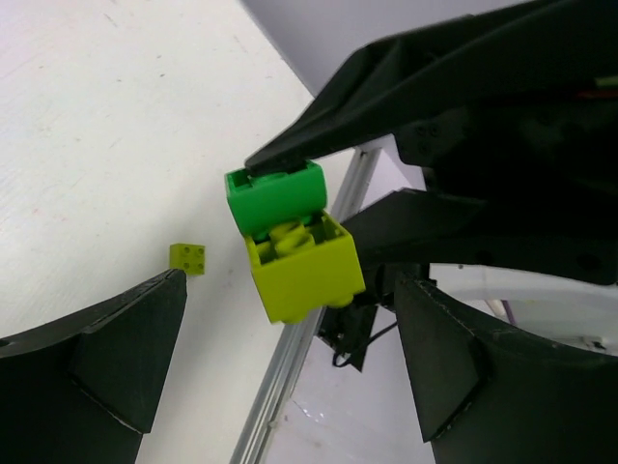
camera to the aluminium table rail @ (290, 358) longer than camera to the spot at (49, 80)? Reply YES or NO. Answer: YES
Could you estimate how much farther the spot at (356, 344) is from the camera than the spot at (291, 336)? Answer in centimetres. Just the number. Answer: 8.3
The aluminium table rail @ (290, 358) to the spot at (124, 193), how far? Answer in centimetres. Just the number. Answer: 28.2
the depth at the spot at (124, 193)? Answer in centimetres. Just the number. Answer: 37.4
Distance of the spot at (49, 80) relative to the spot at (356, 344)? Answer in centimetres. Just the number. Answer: 50.1
